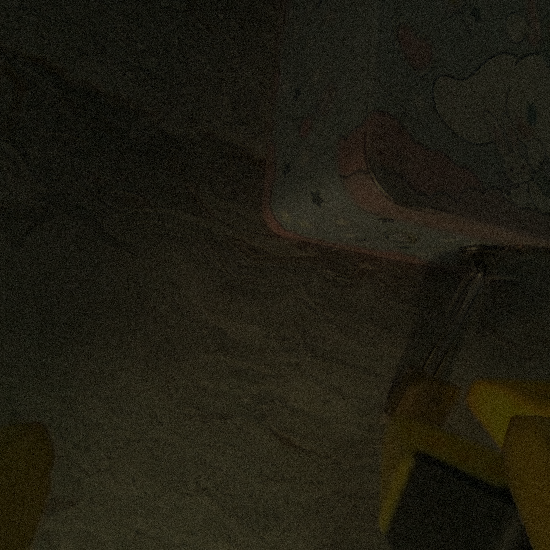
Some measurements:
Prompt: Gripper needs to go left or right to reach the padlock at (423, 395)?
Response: right

